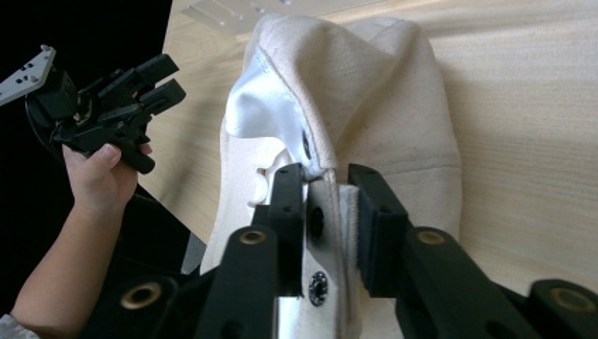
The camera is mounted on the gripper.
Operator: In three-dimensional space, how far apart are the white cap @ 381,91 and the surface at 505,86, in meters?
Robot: 0.068
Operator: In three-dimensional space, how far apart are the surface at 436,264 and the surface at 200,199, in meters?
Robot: 0.358
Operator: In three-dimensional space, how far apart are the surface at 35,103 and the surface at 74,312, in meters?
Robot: 0.274
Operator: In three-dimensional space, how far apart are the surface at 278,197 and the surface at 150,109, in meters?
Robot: 0.276
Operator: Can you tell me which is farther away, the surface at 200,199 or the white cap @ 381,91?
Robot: surface at 200,199
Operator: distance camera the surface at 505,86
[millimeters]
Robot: 155
